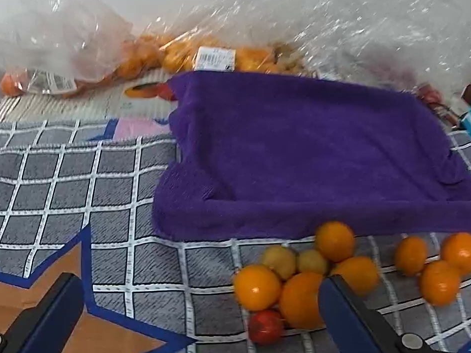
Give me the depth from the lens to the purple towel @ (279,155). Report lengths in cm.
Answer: Roughly 30.5 centimetres from the viewpoint.
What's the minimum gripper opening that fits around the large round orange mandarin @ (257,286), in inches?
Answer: The large round orange mandarin @ (257,286): about 1.3 inches.
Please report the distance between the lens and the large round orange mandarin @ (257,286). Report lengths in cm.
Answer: About 19.4 centimetres from the camera.
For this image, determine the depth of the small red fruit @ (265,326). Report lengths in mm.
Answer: About 182 millimetres.
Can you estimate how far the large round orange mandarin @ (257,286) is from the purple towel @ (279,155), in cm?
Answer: approx 15.5 centimetres
